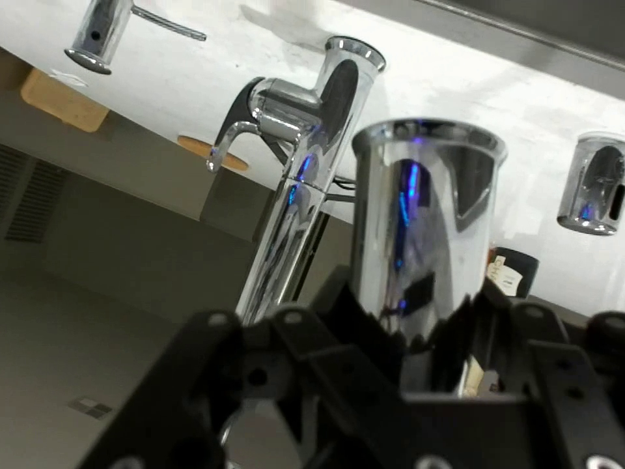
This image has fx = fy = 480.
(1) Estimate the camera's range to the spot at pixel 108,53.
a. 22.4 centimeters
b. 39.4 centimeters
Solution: b. 39.4 centimeters
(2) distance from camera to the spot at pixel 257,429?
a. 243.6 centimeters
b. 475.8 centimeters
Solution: b. 475.8 centimeters
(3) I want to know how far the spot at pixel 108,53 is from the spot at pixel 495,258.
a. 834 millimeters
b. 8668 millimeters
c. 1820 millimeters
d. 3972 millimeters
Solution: a. 834 millimeters
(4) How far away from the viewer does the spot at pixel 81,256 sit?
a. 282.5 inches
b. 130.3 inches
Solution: a. 282.5 inches
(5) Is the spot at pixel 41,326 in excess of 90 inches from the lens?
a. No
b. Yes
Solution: b. Yes
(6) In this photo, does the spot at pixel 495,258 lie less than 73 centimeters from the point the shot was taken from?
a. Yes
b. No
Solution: b. No
